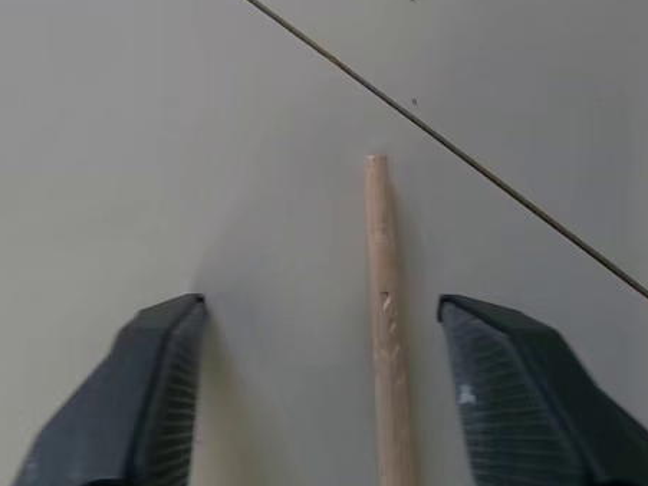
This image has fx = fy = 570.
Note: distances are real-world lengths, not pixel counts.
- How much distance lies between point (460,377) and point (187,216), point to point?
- 0.057 m
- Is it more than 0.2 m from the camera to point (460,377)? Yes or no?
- no
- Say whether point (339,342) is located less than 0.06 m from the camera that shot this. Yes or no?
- no
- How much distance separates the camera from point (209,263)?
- 0.106 m
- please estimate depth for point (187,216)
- 0.108 m
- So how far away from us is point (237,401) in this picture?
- 0.099 m
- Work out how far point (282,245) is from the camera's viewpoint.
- 0.109 m
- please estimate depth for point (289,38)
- 0.124 m
